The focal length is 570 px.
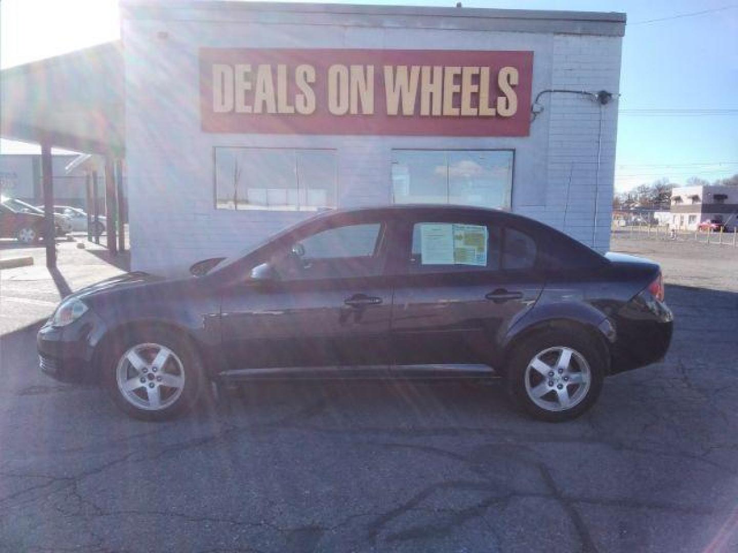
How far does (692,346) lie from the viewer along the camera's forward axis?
663 centimetres

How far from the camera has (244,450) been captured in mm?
3734

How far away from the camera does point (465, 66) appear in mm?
9406

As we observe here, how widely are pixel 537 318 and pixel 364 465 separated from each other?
162 centimetres

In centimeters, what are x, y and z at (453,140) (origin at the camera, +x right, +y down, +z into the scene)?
(143, -231, 965)

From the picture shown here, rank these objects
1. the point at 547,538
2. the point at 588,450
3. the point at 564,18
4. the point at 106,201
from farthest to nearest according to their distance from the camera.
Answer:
the point at 106,201 → the point at 564,18 → the point at 588,450 → the point at 547,538

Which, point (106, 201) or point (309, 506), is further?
point (106, 201)

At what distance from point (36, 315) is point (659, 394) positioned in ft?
25.6

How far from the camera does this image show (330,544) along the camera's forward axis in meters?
2.73

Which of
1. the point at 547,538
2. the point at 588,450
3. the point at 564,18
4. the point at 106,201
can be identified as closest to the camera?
the point at 547,538

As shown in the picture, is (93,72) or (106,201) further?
(106,201)

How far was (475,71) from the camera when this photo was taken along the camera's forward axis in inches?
371

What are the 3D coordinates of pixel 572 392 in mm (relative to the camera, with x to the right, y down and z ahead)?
(1504, 863, 4219)

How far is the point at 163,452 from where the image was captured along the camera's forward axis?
3.70 meters

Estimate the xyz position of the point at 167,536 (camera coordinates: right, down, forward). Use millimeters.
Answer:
(-985, 1271, 2785)

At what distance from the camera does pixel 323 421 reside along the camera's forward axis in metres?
4.26

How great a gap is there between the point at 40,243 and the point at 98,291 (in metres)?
18.2

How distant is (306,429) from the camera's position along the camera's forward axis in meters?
4.09

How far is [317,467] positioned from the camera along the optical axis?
138 inches

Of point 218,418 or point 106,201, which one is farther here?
point 106,201

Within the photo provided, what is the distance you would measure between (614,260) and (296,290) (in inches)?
96.5

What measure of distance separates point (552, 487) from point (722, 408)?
2.21m

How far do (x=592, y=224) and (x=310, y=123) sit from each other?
5.12 metres
